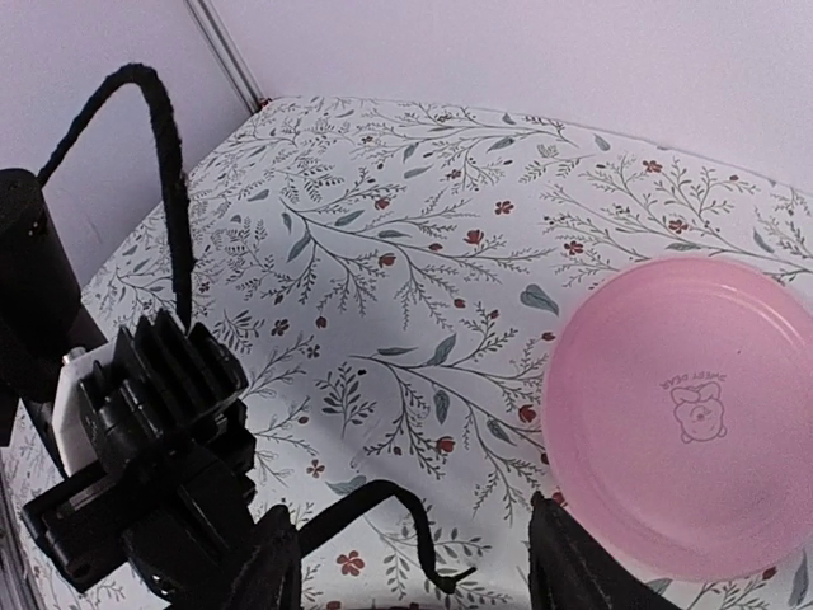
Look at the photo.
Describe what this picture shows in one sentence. A round pink plate with a small bear drawing lies on a floral-patterned surface at the right, with black robotic equipment and cables at the left and two dark gripper fingers at the bottom edge.
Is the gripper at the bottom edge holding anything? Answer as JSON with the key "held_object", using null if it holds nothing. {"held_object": null}
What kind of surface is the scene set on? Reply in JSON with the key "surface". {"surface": "white with a pattern of red flowers and grey-green leaves"}
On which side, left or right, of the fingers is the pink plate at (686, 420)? right
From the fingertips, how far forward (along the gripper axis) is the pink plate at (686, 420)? ~9.8cm
